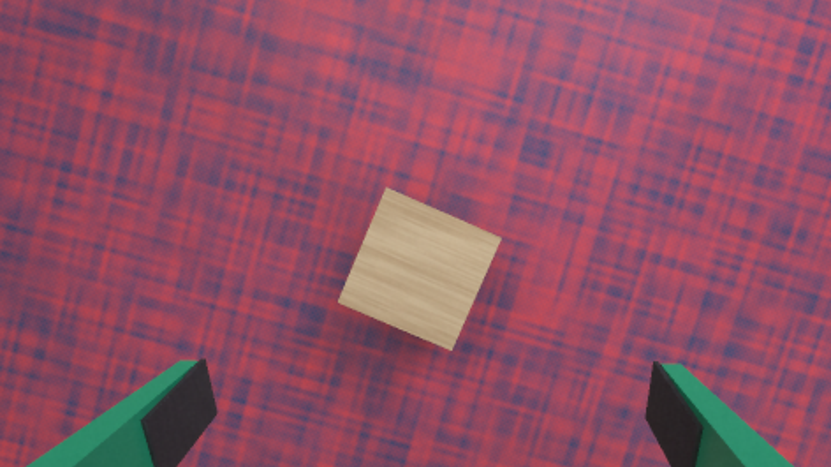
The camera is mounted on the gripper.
**Question:** How far does the hand have to reach forward to get level with the block at [419, 268] in mm?
**Answer:** 78 millimetres or so.

**Question:** The gripper must shift which way to line up with the point at [529, 29], left or right?
**Answer:** The answer is right.

**Question:** How long is a straight line from the fingertips to the point at [194, 73] in mm?
**Answer:** About 201 millimetres.

**Question:** Advance the TCP 150 millimetres along its approach direction: would it remain short of the point at [259, 268]? Yes or no?
**Answer:** No.

**Question:** The gripper needs to line up with the point at [259, 268]; what side-to-side move does that take in mm?
**Answer:** Just about 93 millimetres to the left.

**Question:** Along the gripper's forward direction, how far do the fingertips have left to the point at [529, 29] in mm?
**Answer:** 157 millimetres or so.

**Question:** For alignment with the block at [419, 268], what lateral step should the arm take in mm?
**Answer:** That's 9 millimetres to the left.

